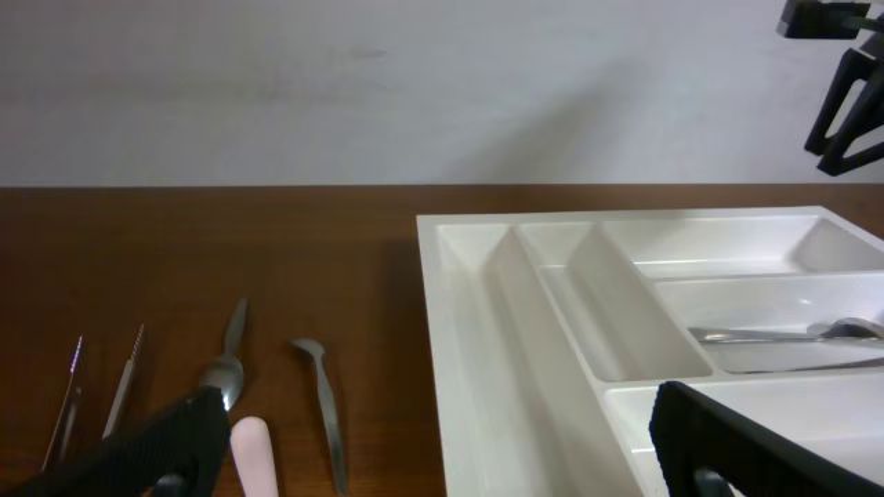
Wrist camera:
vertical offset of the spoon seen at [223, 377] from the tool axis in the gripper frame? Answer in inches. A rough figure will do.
Down 5 inches

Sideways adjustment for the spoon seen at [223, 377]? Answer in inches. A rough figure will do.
Left 6 inches

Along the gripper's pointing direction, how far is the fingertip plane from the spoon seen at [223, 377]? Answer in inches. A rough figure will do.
6 inches

